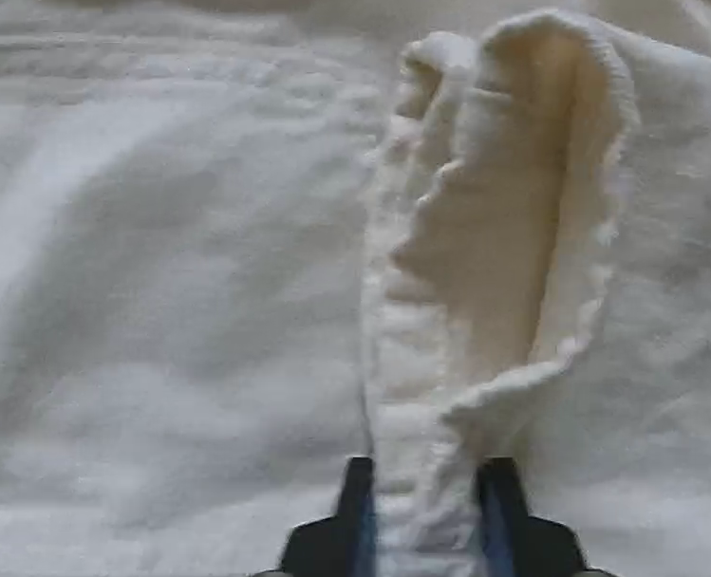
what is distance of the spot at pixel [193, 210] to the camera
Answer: 13.3 centimetres.
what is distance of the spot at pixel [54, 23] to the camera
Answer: 13.6 centimetres.
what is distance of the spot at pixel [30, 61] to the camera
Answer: 13.6 centimetres.
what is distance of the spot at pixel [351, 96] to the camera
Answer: 13.6 centimetres.
